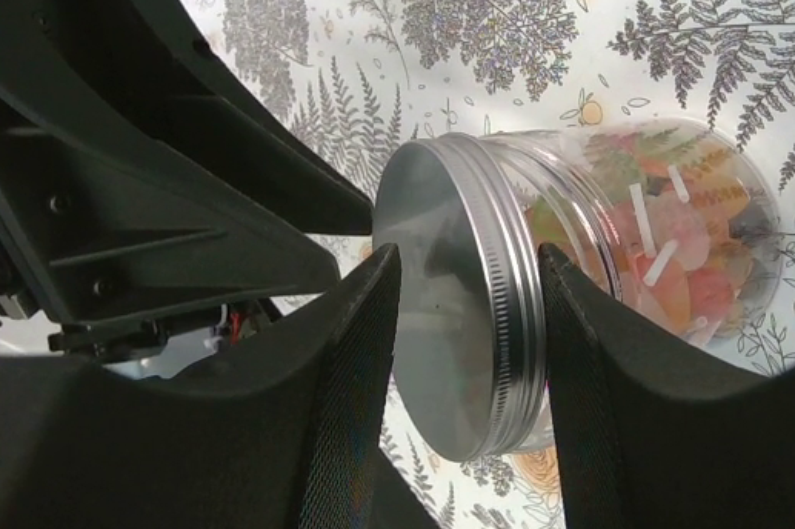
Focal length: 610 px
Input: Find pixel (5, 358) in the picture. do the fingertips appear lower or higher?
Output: higher
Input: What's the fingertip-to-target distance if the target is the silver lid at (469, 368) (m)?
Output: 0.027 meters
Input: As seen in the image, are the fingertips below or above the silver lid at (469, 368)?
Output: above
